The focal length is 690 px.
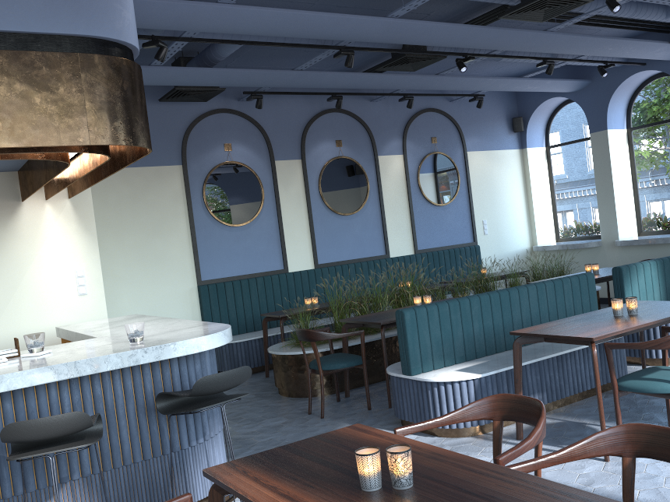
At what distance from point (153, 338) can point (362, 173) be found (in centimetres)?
658

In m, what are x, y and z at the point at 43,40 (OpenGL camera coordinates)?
(-1.54, 1.12, -3.69)

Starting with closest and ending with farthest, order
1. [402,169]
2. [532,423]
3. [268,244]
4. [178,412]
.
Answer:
[532,423]
[178,412]
[268,244]
[402,169]

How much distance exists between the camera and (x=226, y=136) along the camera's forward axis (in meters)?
9.04

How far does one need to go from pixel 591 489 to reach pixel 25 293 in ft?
16.2

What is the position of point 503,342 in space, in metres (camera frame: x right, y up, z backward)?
(1.38, -0.75, -5.62)

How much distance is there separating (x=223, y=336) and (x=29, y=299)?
3170 mm

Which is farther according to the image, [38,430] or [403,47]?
[403,47]

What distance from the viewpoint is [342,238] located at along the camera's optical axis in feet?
32.5

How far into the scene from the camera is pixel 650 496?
358 cm

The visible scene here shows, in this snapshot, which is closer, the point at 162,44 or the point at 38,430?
the point at 38,430

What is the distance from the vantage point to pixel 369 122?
10.3 meters

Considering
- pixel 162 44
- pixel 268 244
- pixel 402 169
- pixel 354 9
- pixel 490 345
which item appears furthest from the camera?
pixel 402 169

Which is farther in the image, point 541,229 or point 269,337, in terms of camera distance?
point 541,229

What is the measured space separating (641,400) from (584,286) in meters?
1.21

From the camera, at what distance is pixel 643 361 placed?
547 centimetres

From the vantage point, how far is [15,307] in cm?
618

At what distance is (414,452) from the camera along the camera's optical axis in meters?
2.43

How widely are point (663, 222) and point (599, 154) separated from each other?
4.57 feet

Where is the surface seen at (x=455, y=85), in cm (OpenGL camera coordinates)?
(162, 224, -932)

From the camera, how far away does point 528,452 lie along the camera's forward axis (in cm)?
448

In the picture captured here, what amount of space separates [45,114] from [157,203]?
492 centimetres

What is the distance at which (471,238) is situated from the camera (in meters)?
11.2
